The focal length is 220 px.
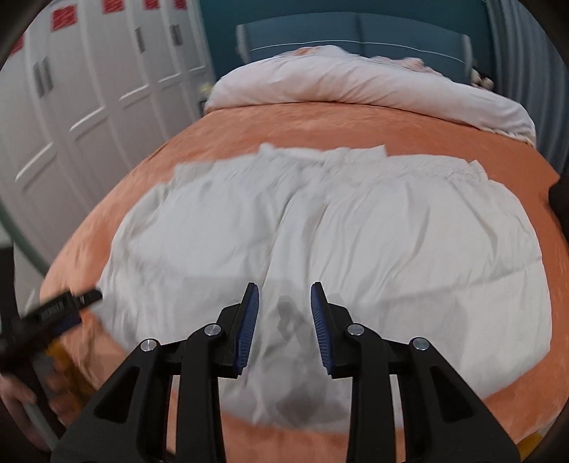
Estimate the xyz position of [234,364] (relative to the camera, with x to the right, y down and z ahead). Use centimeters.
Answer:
(-1.6, 4.4, 6.1)

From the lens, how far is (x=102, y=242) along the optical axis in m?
0.350

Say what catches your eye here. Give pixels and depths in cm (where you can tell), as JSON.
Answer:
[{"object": "large white garment", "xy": [320, 228]}, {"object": "pale rolled duvet", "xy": [355, 82], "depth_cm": 68.7}, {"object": "orange bed cover", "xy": [284, 128], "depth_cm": 60.7}, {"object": "blue headboard", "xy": [355, 32]}]

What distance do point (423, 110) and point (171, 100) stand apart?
5.596ft

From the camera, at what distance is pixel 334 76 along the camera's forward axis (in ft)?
2.322

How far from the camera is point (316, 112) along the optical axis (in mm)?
703

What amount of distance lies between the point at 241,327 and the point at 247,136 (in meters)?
0.624

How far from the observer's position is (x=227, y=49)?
1495 mm

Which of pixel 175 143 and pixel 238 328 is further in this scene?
pixel 175 143

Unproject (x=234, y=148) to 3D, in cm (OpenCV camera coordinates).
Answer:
(-12.9, -22.4, 54.8)

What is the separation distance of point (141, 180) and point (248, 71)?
2.452 feet

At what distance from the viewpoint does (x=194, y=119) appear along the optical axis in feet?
5.480

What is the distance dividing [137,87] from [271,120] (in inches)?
46.30

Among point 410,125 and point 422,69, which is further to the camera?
point 422,69

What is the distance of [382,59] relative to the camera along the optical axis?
101.7 centimetres

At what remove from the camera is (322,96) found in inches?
31.27

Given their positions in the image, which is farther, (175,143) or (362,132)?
(175,143)

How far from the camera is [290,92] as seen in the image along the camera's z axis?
820mm
